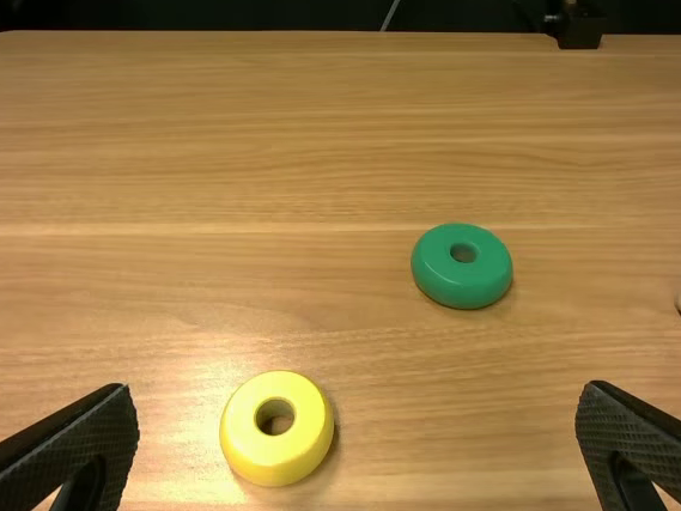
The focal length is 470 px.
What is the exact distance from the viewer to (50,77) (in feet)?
1.53

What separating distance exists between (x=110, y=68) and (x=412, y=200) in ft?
1.18

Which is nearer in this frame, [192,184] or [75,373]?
[75,373]

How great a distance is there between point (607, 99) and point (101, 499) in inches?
19.86

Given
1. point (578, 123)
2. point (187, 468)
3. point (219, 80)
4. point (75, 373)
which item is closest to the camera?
point (187, 468)

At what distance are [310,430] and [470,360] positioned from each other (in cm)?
9.2

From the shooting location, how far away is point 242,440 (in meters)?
0.19

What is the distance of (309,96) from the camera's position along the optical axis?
1.443 feet

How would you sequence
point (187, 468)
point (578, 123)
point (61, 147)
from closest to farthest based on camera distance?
point (187, 468), point (61, 147), point (578, 123)

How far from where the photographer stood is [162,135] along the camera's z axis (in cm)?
39.1

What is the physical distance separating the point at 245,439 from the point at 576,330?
17.9 centimetres

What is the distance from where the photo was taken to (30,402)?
0.22m

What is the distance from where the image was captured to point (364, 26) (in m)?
0.58

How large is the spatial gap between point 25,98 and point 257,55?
22.5 centimetres

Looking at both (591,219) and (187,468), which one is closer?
(187,468)

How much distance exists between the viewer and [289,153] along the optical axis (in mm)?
370

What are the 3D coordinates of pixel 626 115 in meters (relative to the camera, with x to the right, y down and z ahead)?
(0.262, -0.128, 0.417)

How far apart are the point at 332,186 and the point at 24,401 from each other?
0.723 ft

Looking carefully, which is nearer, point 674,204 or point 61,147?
point 674,204

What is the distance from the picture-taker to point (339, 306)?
0.862ft

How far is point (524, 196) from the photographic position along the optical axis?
1.092 ft

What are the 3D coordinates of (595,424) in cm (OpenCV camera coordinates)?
(4.2, 2.8, 7.5)

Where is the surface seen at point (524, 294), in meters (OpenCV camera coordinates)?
(0.106, 0.023, 0.268)
